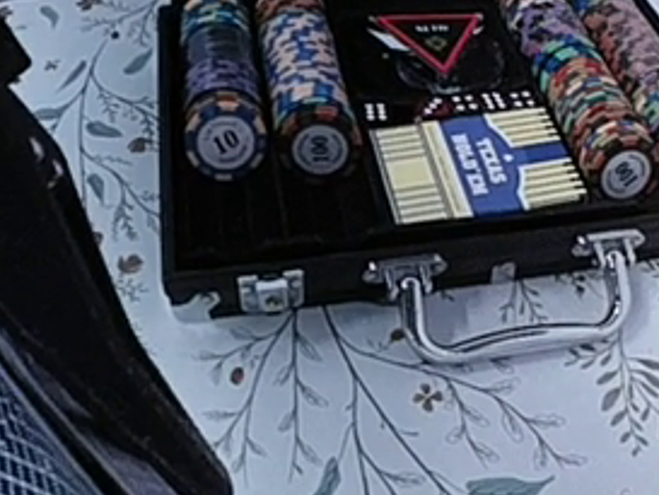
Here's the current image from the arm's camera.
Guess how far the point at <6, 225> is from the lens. 0.105m.
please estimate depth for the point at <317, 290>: 0.352m.
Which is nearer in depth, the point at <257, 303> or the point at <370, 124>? The point at <257, 303>.
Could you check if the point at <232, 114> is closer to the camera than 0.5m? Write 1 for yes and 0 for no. 1
